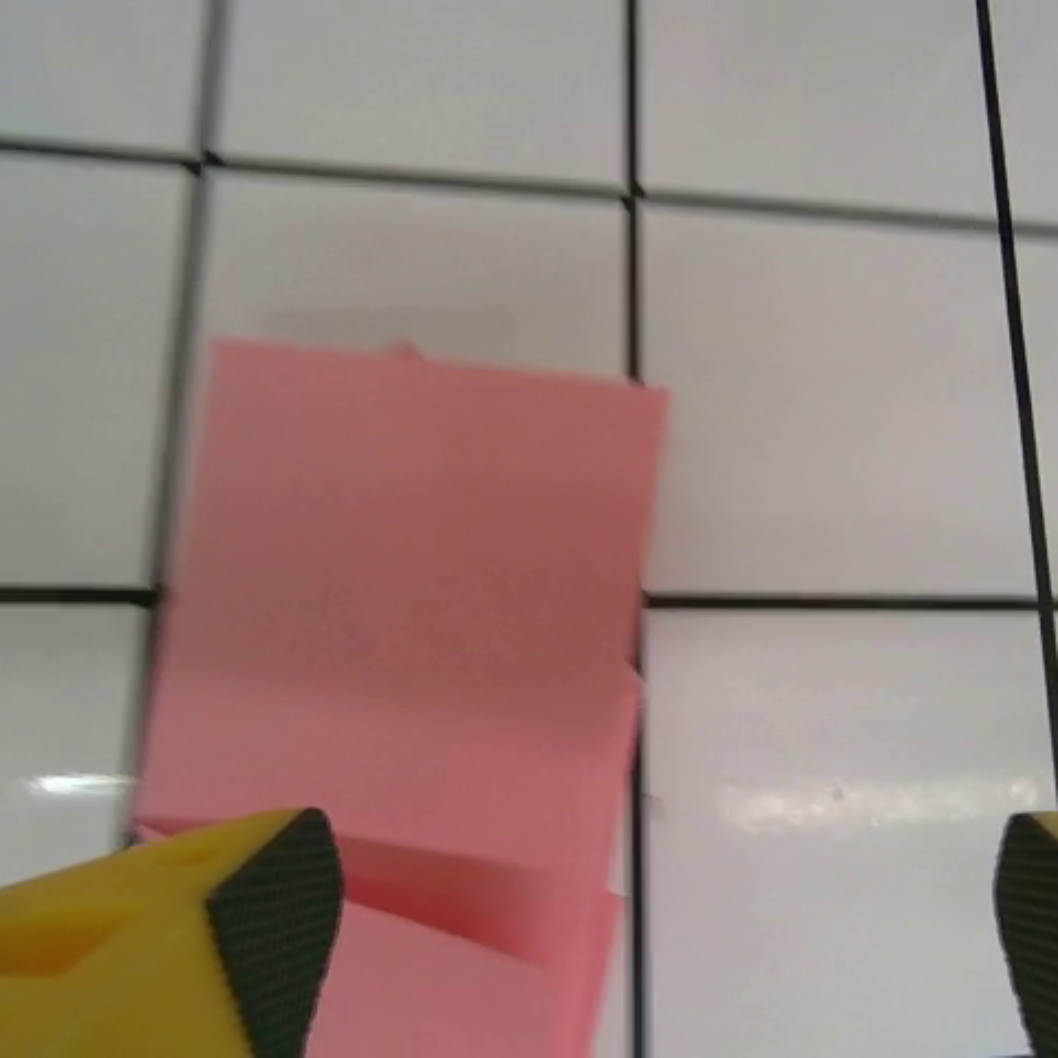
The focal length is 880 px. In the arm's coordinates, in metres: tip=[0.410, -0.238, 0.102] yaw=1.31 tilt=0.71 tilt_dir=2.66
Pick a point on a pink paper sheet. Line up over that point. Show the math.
Pink paper sheet: at (402, 616)
Going straight down, the gripper lands at: (579, 796)
Gap right in the picture ≈ -0.039 m
Gap up in the picture ≈ 0.037 m
Picture right, in the arm's axes = (cos(yaw), sin(yaw)) = (cos(1.31), sin(1.31)) = (0.258, 0.966)
Picture up, in the arm's axes = (-sin(yaw), cos(yaw)) = (-0.966, 0.258)
Move = gap right * picture right + gap up * picture up = -0.039 * (0.258, 0.966) + 0.037 * (-0.966, 0.258) = (-0.046, -0.028) m
Target = tip + move = (0.410, -0.238) + (-0.046, -0.028) = (0.364, -0.266) m
Distance to move = sqrt((-0.046)^2 + (-0.028)^2) = 0.054 m
Lined up before the move (within 0.02 m)? 0.054 >= 0.02, so no
